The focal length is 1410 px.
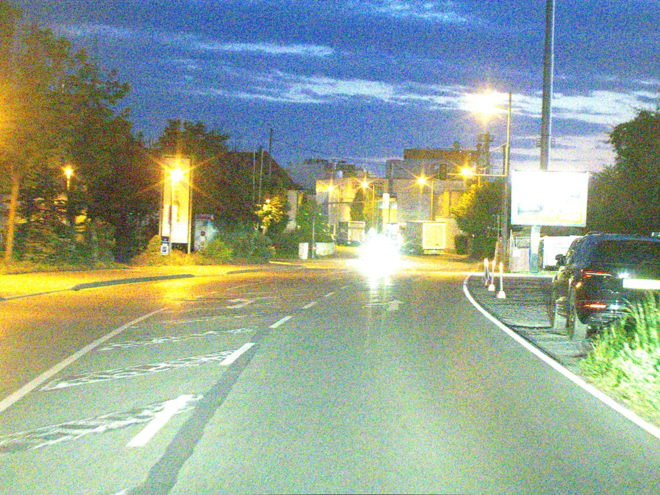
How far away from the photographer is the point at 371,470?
29.7ft

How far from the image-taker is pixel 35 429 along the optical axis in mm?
10578

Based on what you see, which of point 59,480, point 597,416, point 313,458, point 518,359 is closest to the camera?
point 59,480

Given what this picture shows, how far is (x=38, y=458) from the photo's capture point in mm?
9276

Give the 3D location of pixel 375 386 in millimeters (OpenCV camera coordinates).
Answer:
(458, 1372, 14026)

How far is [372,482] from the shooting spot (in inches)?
339

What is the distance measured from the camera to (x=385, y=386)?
13973 millimetres

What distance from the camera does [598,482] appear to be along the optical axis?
8785mm

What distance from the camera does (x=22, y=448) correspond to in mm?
9573

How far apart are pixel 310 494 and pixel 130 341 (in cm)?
1097

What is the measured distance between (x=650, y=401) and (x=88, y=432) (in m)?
4.82

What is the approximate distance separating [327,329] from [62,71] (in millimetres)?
22410

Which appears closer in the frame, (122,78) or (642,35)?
(642,35)

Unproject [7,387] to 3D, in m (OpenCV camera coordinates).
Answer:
(-3.02, 1.31, 13.30)

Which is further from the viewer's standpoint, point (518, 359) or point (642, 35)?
point (518, 359)

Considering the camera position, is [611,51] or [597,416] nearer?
[597,416]

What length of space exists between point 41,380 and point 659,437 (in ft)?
21.1

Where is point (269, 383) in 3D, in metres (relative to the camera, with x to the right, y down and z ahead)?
(-0.60, 1.34, 14.00)

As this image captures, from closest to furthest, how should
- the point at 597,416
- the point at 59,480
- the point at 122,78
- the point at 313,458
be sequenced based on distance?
the point at 59,480
the point at 313,458
the point at 597,416
the point at 122,78

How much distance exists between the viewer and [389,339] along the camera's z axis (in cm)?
2027

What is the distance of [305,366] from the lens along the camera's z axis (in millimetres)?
16026

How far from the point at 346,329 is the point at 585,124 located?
843 cm

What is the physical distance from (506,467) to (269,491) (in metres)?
1.80
